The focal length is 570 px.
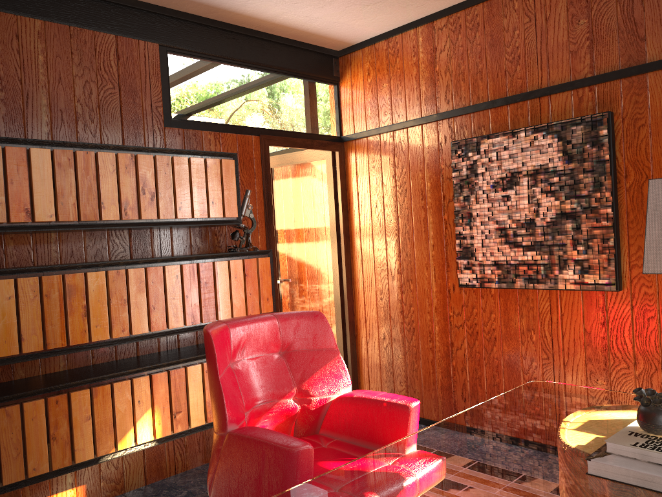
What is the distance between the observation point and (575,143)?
286 cm

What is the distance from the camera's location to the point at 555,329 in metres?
3.07

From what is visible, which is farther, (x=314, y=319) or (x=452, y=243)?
(x=452, y=243)

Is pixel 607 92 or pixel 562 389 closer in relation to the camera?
pixel 562 389

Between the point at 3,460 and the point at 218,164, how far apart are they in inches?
65.2

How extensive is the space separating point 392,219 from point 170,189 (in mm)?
1573

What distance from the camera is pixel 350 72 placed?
405cm

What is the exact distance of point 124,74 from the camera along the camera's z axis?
3021mm

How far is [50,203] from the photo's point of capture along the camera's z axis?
2449 millimetres

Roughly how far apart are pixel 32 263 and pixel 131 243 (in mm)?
492

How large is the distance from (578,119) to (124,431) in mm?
2648

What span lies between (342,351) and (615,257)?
203 cm

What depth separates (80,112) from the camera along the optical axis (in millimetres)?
2859

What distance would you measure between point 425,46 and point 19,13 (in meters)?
2.24

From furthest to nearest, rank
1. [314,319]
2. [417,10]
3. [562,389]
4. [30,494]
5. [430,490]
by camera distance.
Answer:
[417,10] → [30,494] → [314,319] → [562,389] → [430,490]

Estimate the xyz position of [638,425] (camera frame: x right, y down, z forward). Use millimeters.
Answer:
(820, 472, 1530)

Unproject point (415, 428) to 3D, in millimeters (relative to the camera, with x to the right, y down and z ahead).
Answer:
(299, 639, 2035)

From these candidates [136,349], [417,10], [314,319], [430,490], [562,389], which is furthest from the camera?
[417,10]

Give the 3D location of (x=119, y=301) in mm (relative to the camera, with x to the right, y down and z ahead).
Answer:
(-977, 246, 2645)

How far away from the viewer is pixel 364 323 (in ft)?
13.4

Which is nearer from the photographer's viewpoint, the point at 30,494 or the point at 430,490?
the point at 430,490

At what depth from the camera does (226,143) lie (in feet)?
11.3

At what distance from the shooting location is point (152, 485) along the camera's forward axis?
3.03m
